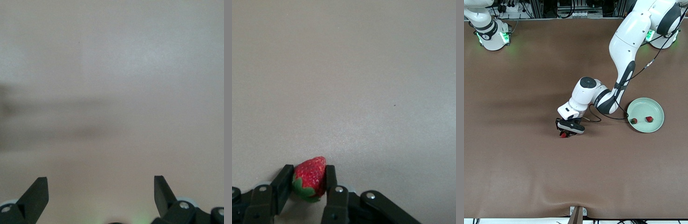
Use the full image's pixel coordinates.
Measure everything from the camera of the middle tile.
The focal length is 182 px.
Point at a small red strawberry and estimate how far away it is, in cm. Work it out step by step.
Pixel: (310, 177)
Edges: (308, 201), (309, 159)
Size in pixels = √((309 - 308)² + (201 - 159)²) = 42 px
Real size ≈ 3.2 cm
Distance from the camera = focal length · real size / size in pixels = 182 · 3.2 / 42 = 13.9 cm
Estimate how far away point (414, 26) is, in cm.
28.3
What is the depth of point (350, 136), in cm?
18.7
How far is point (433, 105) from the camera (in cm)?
23.4
